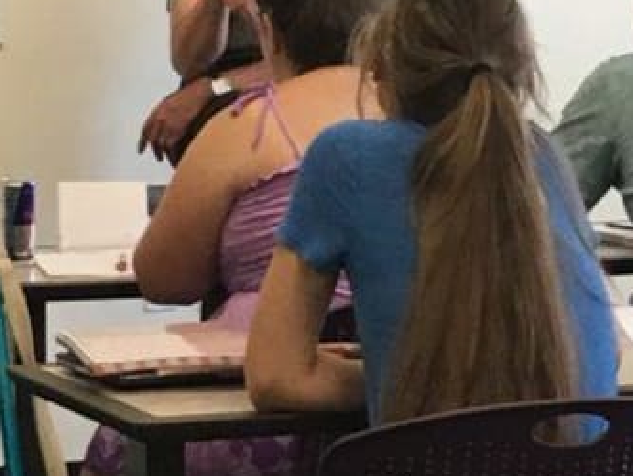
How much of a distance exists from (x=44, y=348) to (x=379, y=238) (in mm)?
1775

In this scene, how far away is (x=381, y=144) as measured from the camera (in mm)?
2343

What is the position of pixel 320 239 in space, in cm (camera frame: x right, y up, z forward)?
(0, 0, 234)

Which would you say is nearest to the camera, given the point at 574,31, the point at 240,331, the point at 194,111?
the point at 240,331

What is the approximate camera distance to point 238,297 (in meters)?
2.92

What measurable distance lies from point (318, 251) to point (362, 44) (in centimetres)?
29

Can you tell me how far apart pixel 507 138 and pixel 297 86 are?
0.62 metres

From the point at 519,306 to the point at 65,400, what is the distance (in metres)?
0.55

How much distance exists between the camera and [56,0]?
4.72 meters

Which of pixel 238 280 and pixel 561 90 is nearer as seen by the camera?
pixel 238 280

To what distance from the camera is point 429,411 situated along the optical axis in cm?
228

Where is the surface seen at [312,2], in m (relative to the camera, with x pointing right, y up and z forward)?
(-0.01, 0.32, 2.87)

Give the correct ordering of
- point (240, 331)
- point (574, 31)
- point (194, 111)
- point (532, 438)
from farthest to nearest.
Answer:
point (574, 31) > point (194, 111) > point (240, 331) > point (532, 438)

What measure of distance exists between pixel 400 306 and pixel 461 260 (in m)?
0.09

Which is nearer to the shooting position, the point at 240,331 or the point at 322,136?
the point at 322,136

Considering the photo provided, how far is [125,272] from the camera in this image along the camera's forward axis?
343 centimetres

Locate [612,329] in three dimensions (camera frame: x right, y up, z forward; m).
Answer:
(0.33, -0.10, 2.41)

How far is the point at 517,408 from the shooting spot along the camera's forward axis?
2098 mm

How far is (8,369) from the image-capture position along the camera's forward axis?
275 centimetres

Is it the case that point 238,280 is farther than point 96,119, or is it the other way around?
point 96,119

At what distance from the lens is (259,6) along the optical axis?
2938mm

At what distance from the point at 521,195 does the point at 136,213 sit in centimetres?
157

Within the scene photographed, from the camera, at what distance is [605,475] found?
220cm
